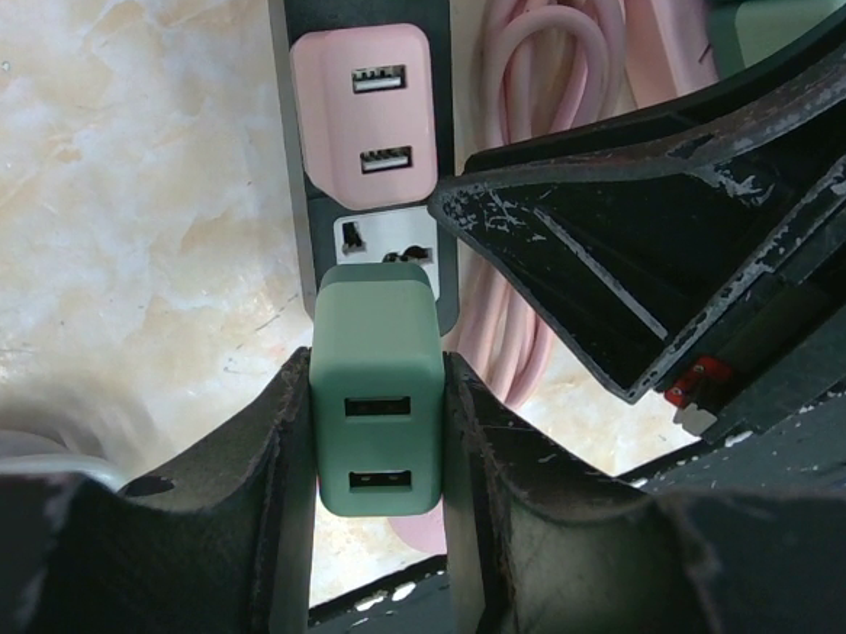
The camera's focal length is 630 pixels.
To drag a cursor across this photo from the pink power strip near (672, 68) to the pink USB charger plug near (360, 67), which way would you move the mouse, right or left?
left
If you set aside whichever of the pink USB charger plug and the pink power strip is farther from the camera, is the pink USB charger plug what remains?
yes
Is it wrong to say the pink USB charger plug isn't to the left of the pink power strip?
yes
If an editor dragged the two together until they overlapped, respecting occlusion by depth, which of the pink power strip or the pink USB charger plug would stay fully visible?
the pink USB charger plug
